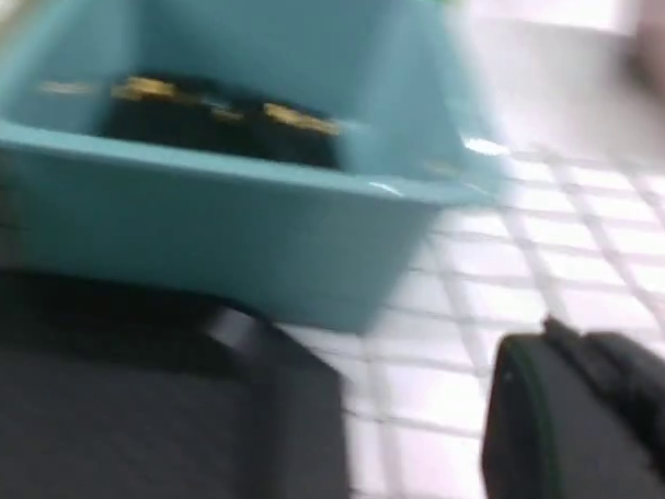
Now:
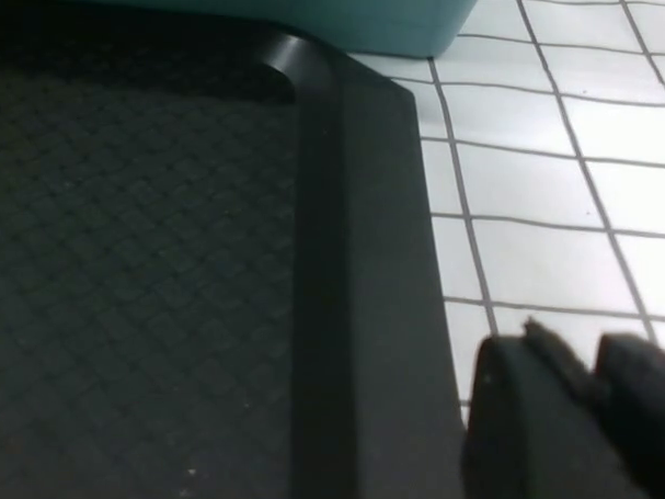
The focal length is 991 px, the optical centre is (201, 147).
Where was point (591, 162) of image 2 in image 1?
hidden
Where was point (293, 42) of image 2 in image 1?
[234, 317]
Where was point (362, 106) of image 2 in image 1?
[295, 390]
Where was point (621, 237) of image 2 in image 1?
out of view
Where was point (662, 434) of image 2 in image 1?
on the gripper
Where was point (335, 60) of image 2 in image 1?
[274, 339]
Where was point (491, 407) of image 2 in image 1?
on the gripper
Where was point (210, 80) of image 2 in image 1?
[158, 353]
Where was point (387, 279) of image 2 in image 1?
out of view
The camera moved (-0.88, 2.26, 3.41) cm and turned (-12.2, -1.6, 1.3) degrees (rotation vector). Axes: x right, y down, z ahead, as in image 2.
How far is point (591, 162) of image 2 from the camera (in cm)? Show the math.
Match in image 1: hidden, so can't triangulate
Depth ~ 35.5 cm
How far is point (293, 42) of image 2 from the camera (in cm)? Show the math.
Match in image 1: (234, 317)
Lens distortion: small
With the camera's turn undone = (234, 317) rotated by (12.2, 1.6, -1.3) degrees = (263, 103)
Parallax in y = 103 - 42 = 61 px
Pixels from centre = 103 - 147 = -44 px
Depth = (focal length * move down - pixels from centre * move ahead) / parallax = (991 * 2.26 - (-44) * 3.41) / 61 = (2239.66 - (-150.04)) / 61 = 2389.7 / 61 = 39.2 cm
